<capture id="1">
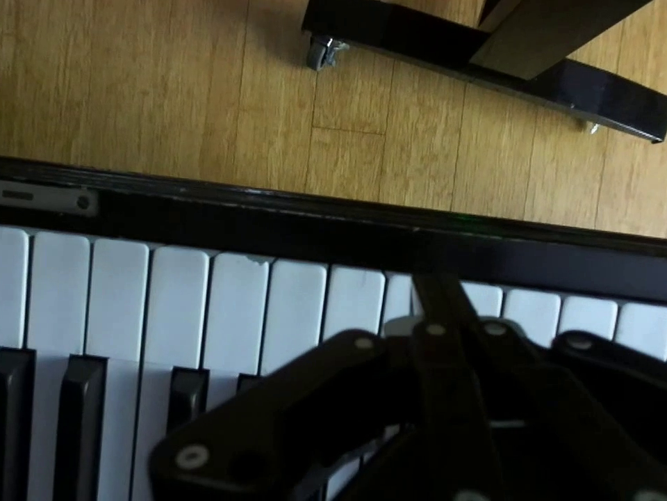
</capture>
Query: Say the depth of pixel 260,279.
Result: 20.4 centimetres.
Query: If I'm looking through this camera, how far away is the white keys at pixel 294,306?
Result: 20.5 centimetres.
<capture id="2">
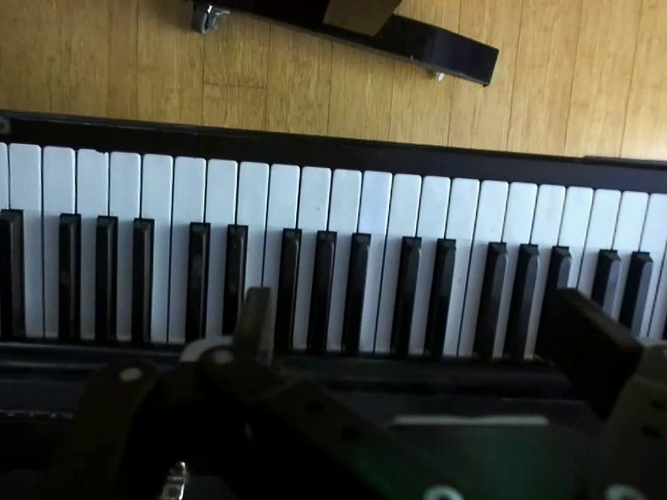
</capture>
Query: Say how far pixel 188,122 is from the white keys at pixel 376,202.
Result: 79.1 centimetres.
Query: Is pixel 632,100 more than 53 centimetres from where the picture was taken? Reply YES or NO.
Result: YES.
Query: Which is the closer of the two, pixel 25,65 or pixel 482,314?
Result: Pixel 482,314.
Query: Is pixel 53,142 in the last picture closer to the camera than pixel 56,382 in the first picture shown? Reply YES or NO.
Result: NO.
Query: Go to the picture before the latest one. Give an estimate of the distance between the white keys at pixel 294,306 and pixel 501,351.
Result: 10.3 centimetres.
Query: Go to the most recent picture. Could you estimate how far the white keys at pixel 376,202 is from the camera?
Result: 39.8 centimetres.
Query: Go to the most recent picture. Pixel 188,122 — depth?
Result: 107.1 centimetres.
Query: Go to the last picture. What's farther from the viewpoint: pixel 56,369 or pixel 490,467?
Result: Pixel 56,369.
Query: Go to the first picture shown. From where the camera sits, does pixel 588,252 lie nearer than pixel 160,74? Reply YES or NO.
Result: YES.
